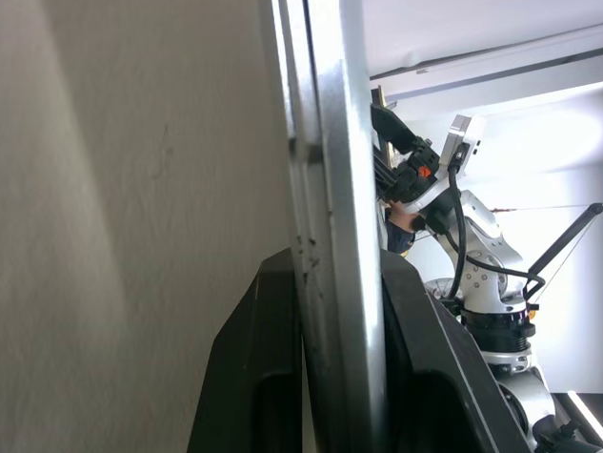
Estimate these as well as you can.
The range from the camera to the surface at (x=514, y=337) is 36.7 cm.
Between the surface at (x=57, y=439) and the surface at (x=341, y=380), the one that lies farther from the camera is the surface at (x=57, y=439).
The surface at (x=341, y=380) and the surface at (x=57, y=439) sit about 7.4 cm from each other.
The camera depth at the surface at (x=397, y=374) is 6.1 cm.
